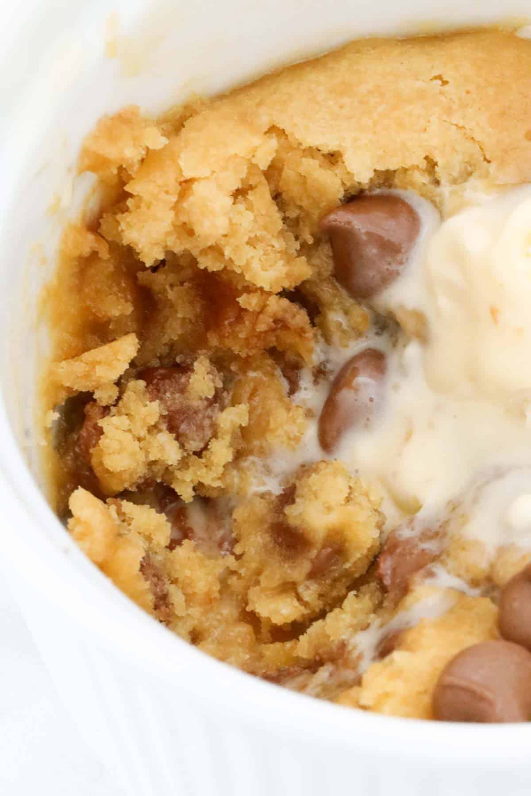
how long the chocolate chip seen at 352,397 is? (in meters)
0.011 meters
